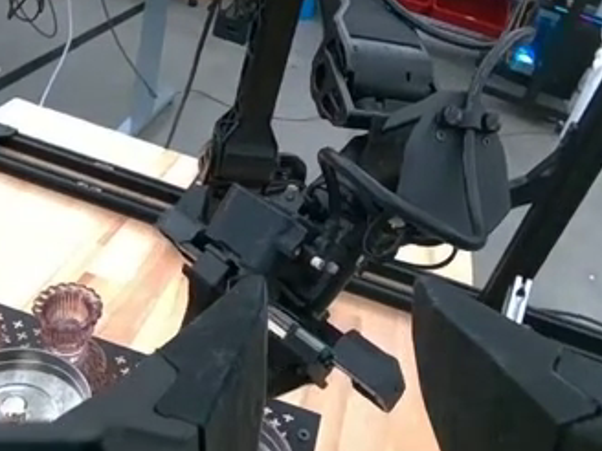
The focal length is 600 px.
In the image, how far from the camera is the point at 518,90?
472.1cm

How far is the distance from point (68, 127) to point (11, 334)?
1.991 ft

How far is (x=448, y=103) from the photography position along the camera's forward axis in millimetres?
311

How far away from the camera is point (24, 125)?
898mm

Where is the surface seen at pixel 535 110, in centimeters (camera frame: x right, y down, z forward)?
(178.2, -87.5, 452.8)

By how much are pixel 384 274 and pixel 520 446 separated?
746 millimetres

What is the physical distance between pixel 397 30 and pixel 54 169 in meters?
0.59

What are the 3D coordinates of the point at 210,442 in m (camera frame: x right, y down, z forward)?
(-0.009, 0.022, 0.061)

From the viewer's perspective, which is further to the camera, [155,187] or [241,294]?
[155,187]

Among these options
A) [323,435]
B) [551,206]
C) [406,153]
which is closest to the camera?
[406,153]

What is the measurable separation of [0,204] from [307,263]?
561 mm

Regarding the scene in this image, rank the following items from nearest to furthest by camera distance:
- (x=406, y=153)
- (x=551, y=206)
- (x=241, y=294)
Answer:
1. (x=241, y=294)
2. (x=406, y=153)
3. (x=551, y=206)

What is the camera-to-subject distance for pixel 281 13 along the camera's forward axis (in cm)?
55.8

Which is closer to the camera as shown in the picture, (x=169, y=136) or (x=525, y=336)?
(x=525, y=336)

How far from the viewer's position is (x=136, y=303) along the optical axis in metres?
0.67

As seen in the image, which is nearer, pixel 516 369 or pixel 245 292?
pixel 516 369

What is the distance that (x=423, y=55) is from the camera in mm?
384

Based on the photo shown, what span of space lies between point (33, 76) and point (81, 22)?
795mm

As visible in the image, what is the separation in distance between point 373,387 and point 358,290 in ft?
1.53

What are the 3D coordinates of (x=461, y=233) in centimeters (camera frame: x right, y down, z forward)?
(8.0, 0.4, 29.9)

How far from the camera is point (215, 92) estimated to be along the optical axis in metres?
3.29

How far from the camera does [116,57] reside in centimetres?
340.1

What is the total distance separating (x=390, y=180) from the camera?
310mm
